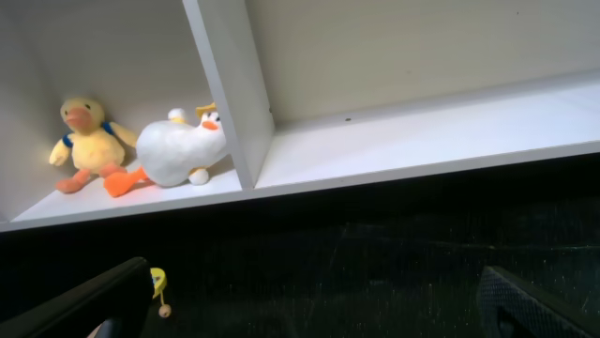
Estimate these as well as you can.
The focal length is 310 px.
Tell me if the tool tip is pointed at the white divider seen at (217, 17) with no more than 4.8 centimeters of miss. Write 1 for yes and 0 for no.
0
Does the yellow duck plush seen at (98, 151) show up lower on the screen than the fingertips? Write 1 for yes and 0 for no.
0.
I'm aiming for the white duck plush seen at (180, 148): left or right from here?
Easy: left.
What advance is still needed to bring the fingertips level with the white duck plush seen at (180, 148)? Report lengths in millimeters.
Approx. 239 millimeters.
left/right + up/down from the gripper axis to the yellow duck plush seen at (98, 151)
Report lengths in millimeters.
Go 288 millimeters left and 102 millimeters down.
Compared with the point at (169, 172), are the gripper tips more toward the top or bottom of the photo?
The gripper tips are closer to the bottom edge than the point at (169, 172).
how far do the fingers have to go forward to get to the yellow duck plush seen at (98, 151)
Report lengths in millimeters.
317 millimeters ahead.
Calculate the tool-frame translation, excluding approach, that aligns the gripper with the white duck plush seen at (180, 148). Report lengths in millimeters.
Move 135 millimeters left and 62 millimeters down.
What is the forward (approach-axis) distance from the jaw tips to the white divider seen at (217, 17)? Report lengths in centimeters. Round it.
Around 26 centimeters to go.
